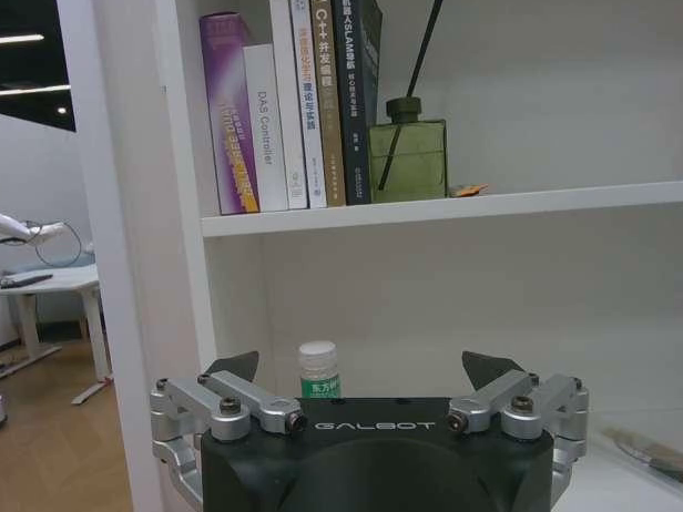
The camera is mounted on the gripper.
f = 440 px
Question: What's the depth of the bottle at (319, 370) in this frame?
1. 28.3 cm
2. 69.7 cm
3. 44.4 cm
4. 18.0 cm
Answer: 3

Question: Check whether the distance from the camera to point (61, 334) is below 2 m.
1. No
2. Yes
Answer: 1

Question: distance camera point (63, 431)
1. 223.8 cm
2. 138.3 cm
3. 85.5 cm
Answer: 1

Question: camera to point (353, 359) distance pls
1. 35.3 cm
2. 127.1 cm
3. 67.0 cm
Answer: 3

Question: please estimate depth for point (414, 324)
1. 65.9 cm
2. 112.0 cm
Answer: 1

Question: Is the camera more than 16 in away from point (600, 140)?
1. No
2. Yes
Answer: 2

